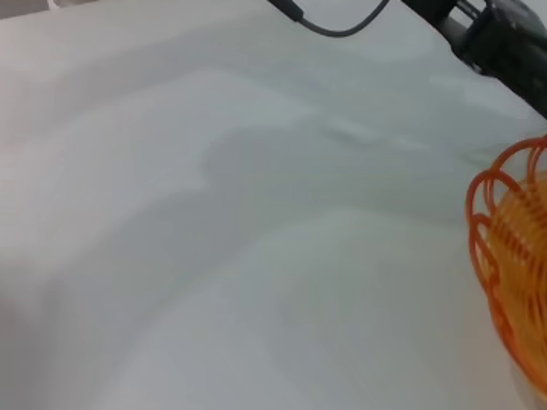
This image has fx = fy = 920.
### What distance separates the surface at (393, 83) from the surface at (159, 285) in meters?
0.213

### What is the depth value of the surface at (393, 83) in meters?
0.557

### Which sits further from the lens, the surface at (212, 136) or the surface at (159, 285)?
surface at (212, 136)

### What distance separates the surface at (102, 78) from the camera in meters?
0.622

